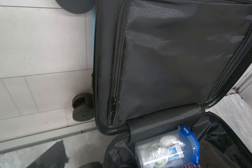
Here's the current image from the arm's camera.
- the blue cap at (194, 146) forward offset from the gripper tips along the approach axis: 17 centimetres
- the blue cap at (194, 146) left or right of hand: right
